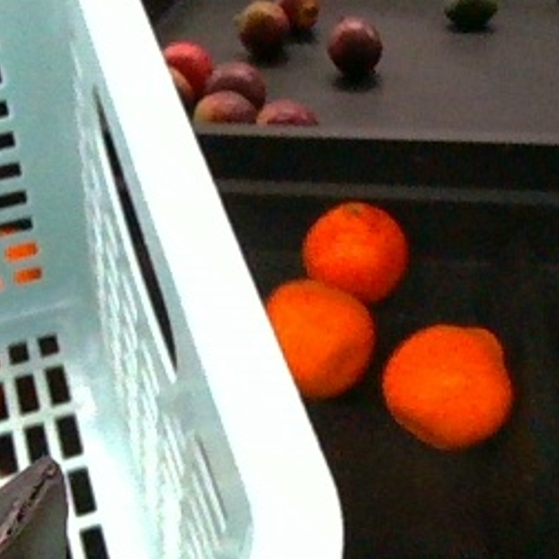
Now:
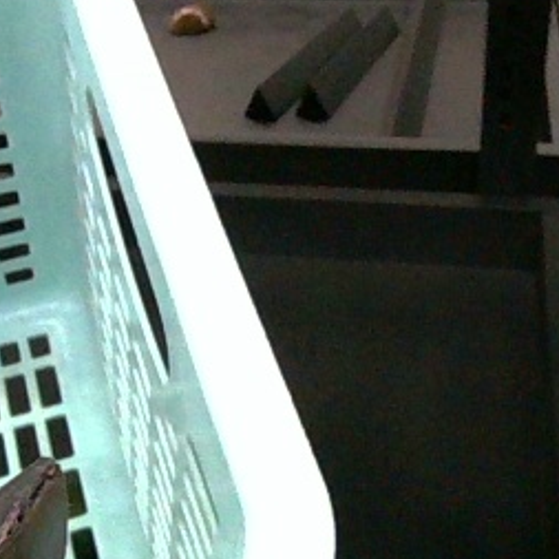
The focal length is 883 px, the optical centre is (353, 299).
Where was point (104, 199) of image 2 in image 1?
[111, 197]
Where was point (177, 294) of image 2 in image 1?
[184, 291]
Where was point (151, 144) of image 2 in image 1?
[156, 141]
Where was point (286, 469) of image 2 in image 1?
[293, 465]
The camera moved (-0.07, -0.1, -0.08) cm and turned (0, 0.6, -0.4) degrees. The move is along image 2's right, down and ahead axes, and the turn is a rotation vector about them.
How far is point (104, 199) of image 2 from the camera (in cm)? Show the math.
Match in image 1: (111, 197)
Lens distortion: small
Corrected for the turn = (111, 197) rotated by (0, -0.6, 0.4) degrees = (102, 195)
Disparity in y = 195 - 199 = -4 px, too small to triangulate
Depth ≈ 27.9 cm
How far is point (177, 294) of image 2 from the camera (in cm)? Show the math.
Match in image 1: (184, 291)
Lens distortion: small
Corrected for the turn = (184, 291) rotated by (0, -0.6, 0.4) degrees = (174, 290)
Disparity in y = 290 - 294 = -4 px, too small to triangulate
Depth ≈ 21.3 cm
